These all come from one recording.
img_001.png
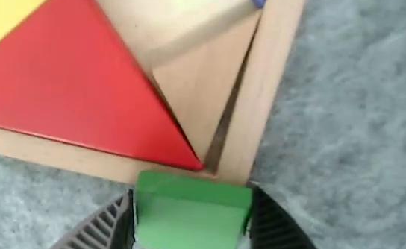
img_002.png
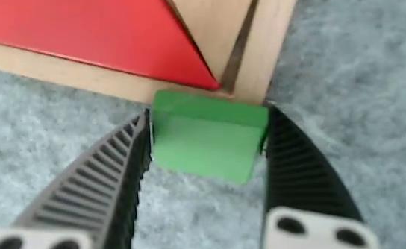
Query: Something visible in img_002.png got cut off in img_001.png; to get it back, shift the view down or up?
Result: down
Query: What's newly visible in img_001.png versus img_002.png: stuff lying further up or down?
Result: up
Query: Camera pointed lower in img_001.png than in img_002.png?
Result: no
